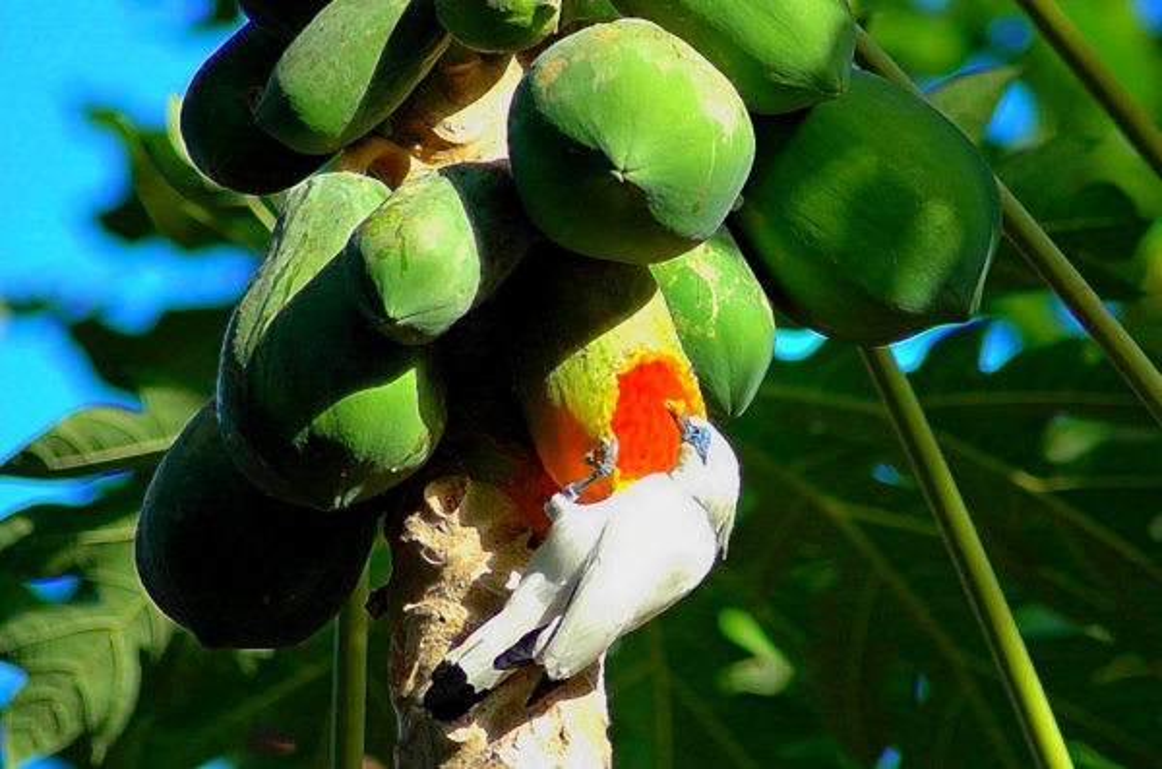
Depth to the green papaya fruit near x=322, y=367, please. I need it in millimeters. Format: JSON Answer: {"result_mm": 1640}
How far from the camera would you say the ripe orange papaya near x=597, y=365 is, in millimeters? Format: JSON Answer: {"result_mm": 1671}
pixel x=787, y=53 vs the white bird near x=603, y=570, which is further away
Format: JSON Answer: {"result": "pixel x=787, y=53"}
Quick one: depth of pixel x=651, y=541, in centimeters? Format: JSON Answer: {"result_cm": 153.4}
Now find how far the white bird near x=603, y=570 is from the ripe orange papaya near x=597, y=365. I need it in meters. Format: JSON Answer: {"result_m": 0.203}
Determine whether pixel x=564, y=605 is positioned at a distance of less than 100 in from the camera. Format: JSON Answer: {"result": true}
